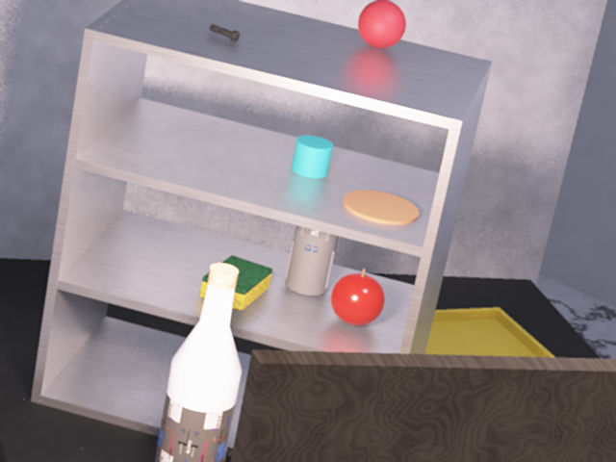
Query: How far are the coaster near (380,207) and the cylinder near (312,156) from each other?
Result: Roughly 11 cm
Query: the cylinder near (312,156), width
Result: Roughly 4 cm
Query: Please report the distance between the lens and the cylinder near (312,156).
Result: Roughly 231 cm
Query: What distance is the bottle from the camera at?
Result: Roughly 209 cm
Query: Estimate the camera's range to the bolt.
Result: Roughly 224 cm
